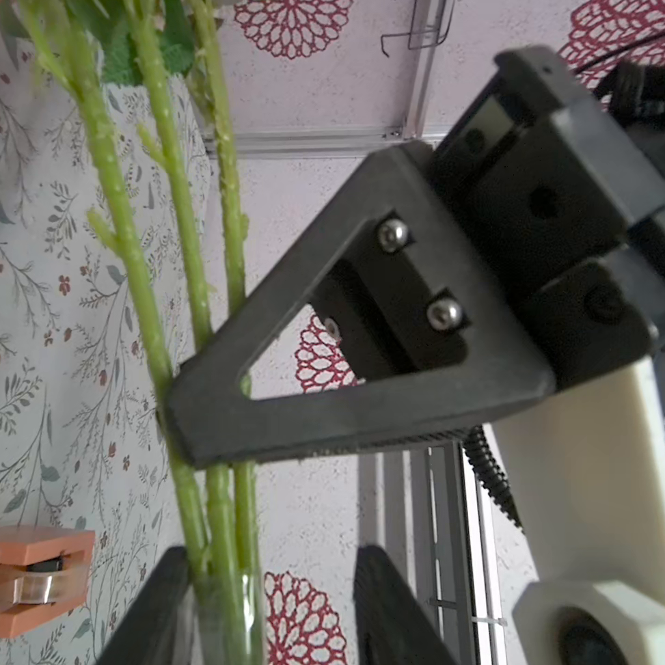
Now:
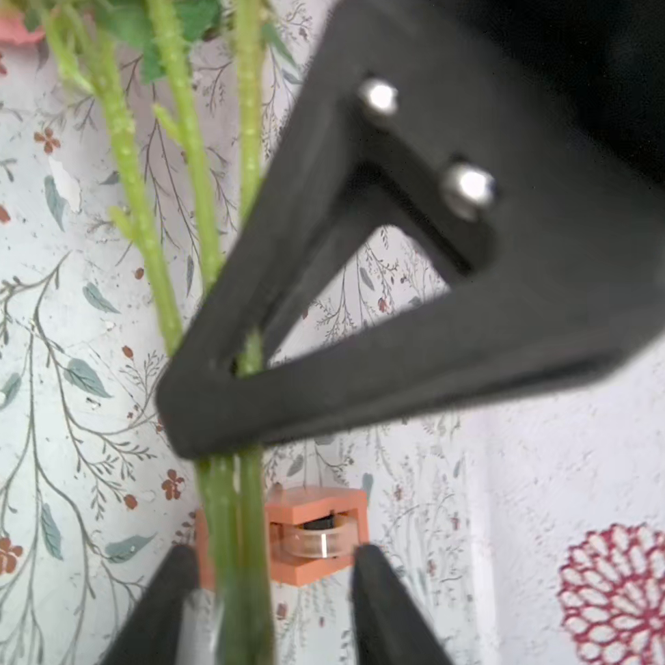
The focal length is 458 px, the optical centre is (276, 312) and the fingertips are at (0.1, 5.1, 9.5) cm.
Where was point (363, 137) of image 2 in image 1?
[363, 249]
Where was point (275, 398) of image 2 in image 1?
[297, 422]
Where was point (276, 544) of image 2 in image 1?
out of view
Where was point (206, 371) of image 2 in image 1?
[232, 386]
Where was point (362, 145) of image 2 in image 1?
[356, 253]
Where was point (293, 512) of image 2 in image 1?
[26, 551]
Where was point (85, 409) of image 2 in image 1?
out of view
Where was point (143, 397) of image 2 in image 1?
out of view
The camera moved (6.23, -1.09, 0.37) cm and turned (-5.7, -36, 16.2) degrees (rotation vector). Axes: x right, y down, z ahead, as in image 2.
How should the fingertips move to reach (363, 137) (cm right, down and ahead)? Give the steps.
Same point in image 1: (363, 249)
Lens distortion: small
With the camera's turn undone = (363, 249) rotated by (5.7, 36, -16.2) degrees = (721, 79)
Parallax in x = 721 - 363 = 358 px
Pixels from centre = 721 - 276 = 445 px
Depth = (focal length · move right - pixels from centre · move ahead) / parallax = (458 · 6.23 - 445 · 0.37) / 358 = (2853.34 - 164.65) / 358 = 2688.69 / 358 = 7.5 cm
Right of the camera ≈ 1.4 cm
Down from the camera ≈ -2.7 cm
Offset = (right, down, depth) - fingertips = (1.4, -2.7, 7.5) - (0.1, 5.1, 9.5) = (1.3, -7.8, -2.0) cm
Would closing now pinch that exact spot? no
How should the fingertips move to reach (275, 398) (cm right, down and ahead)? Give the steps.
Same point in image 1: (297, 422)
Lens distortion: small
With the camera's turn undone = (297, 422) rotated by (5.7, 36, -16.2) degrees = (670, 337)
Parallax in x = 670 - 275 = 395 px
Pixels from centre = 670 - 276 = 394 px
Depth = (focal length · move right - pixels from centre · move ahead) / parallax = (458 · 6.23 - 394 · 0.37) / 395 = (2853.34 - 145.78) / 395 = 2707.56 / 395 = 6.9 cm
Right of the camera = (x - centre x) · depth / focal length = (275 - 276) · 6.9 / 458 = 0.0 cm
Down from the camera = (y - centre y) · depth / focal length = (398 - 312) · 6.9 / 458 = 1.3 cm
Offset = (right, down, depth) - fingertips = (0.0, 1.3, 6.9) - (0.1, 5.1, 9.5) = (-0.1, -3.8, -2.6) cm
Would closing now pinch that exact spot? no
